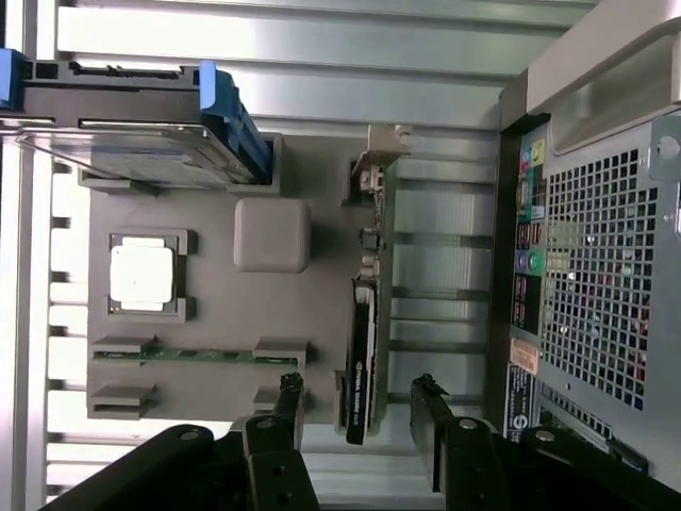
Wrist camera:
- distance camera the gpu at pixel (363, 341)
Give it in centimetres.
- Approx. 22.9cm
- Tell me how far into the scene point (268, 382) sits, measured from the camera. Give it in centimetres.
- Approx. 30.3cm
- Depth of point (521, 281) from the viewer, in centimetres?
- Approx. 28.3cm
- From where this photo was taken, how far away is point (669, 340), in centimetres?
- Approx. 15.8cm
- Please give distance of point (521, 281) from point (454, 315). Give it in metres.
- Approx. 0.055m
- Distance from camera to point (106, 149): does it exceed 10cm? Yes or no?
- Yes
